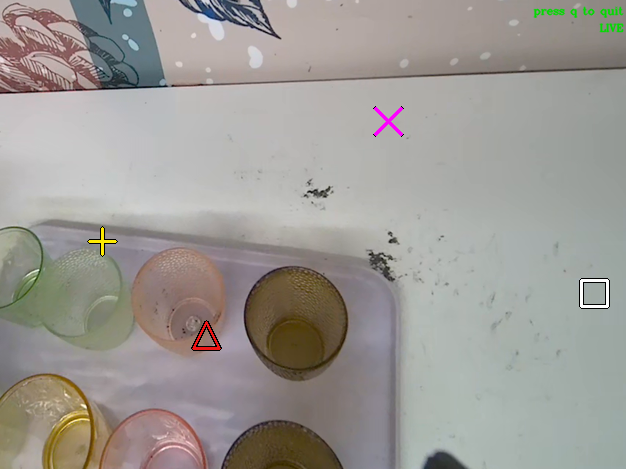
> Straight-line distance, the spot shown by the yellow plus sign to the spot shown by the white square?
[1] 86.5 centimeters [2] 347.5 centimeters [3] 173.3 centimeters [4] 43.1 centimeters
4
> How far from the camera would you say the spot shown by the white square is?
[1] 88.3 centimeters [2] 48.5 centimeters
2
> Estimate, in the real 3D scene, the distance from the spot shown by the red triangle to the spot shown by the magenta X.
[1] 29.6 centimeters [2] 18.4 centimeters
1
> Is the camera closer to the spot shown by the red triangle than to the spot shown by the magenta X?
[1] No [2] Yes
2
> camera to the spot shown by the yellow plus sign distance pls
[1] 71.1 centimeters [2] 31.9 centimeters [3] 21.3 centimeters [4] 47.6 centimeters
4
